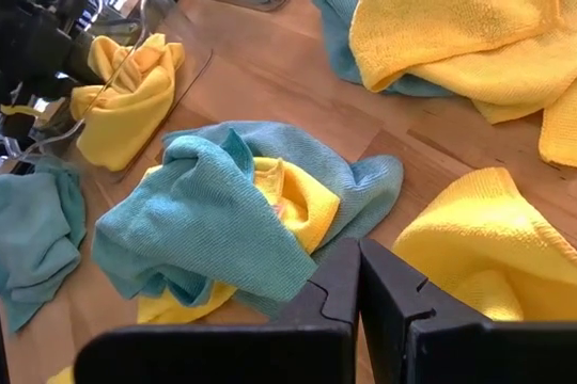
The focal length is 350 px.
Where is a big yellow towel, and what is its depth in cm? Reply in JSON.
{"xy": [510, 67], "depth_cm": 23.2}
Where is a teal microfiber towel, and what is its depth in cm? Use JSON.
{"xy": [33, 228], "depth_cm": 41.1}
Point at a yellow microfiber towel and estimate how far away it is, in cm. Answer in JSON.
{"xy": [482, 243], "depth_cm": 17.7}
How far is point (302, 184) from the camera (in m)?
0.25
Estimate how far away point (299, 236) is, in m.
0.23
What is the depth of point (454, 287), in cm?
21.8
